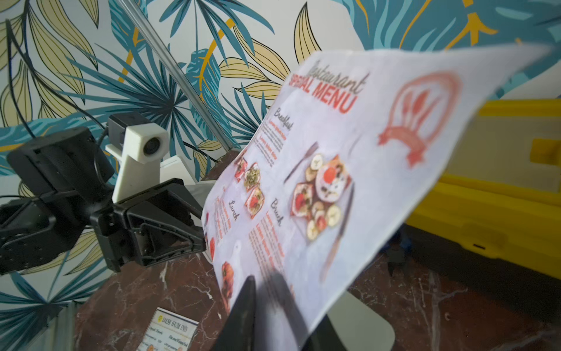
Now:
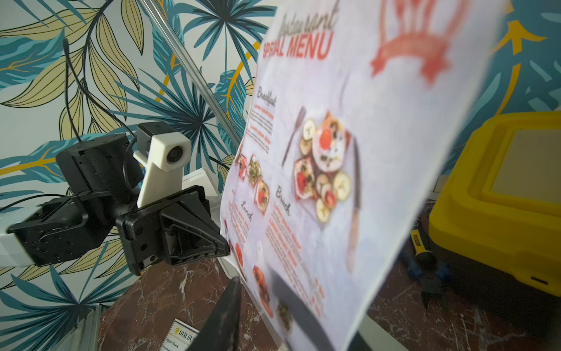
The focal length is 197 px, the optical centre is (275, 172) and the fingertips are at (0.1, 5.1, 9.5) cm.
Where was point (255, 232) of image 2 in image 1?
[237, 232]
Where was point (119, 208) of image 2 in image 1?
[91, 206]
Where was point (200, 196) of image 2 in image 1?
[179, 188]
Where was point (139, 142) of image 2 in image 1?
[111, 134]
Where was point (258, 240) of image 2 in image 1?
[238, 239]
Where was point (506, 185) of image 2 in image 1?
[459, 168]
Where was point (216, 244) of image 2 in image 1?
[192, 240]
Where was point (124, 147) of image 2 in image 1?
[88, 141]
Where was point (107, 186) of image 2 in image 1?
[73, 185]
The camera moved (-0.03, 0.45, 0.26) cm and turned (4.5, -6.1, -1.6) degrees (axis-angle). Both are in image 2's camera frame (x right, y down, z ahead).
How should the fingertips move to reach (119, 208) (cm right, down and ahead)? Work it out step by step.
Match in image 1: (91, 206)
Lens distortion: small
Without the rotation = (91, 206) rotated by (-4.5, 6.1, 1.6) degrees = (124, 214)
Disparity in y = 214 - 208 = 6 px, too small to triangulate
Depth by eye ~ 25.2 cm
Right of the camera ~ -19.9 cm
Down from the camera ~ 4.2 cm
From the fingertips = (right, down, depth) - fingertips = (-19.9, 4.2, 25.2) - (0.1, 5.1, 9.5) = (-20.0, -0.9, 15.7) cm
Is that point where the fingertips would close? no
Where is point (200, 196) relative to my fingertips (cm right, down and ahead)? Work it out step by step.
Match in image 1: (179, 188)
Lens distortion: small
Without the rotation = (179, 188) rotated by (-4.5, 6.1, 1.6) degrees = (202, 200)
Disparity in y = 200 - 196 = 4 px, too small to triangulate
Depth by eye ~ 26.2 cm
Right of the camera ~ -10.1 cm
Down from the camera ~ 2.9 cm
From the fingertips = (right, down, depth) - fingertips = (-10.1, 2.9, 26.2) - (0.1, 5.1, 9.5) = (-10.2, -2.2, 16.7) cm
Is that point where the fingertips would close? no
